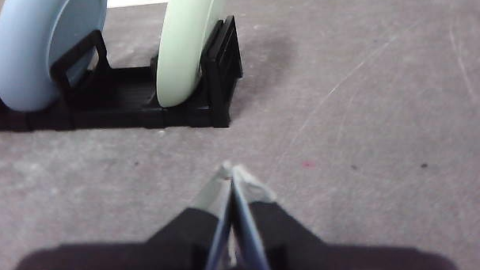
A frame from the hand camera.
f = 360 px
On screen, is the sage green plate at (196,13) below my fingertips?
no

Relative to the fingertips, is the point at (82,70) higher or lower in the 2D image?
higher

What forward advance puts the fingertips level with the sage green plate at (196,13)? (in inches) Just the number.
7.2

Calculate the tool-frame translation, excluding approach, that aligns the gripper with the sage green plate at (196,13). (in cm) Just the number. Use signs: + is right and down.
(-2.9, -3.8)

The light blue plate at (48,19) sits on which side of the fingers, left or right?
left

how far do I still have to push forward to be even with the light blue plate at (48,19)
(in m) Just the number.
0.223

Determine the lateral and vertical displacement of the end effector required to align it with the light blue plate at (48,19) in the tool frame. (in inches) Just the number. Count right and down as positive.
(-6.7, -1.1)

